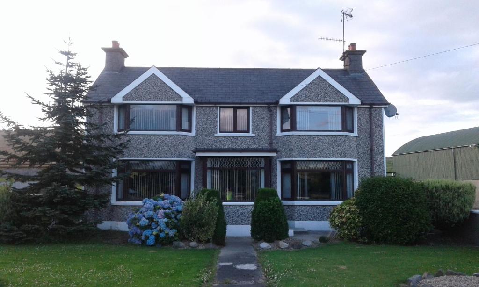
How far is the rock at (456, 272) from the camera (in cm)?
750.8
